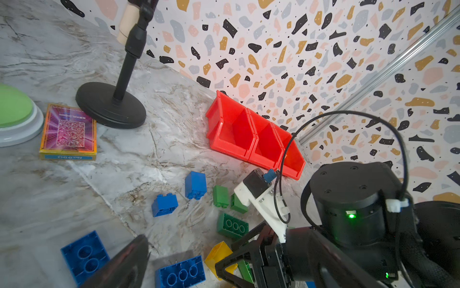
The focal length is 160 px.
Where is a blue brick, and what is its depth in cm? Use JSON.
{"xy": [165, 204], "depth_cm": 25.4}
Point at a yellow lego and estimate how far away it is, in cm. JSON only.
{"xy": [221, 251], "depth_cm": 26.5}
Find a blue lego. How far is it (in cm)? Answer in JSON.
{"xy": [85, 255], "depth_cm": 18.1}
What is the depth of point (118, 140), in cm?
30.3
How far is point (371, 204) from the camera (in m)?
0.13
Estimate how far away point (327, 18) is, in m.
0.55
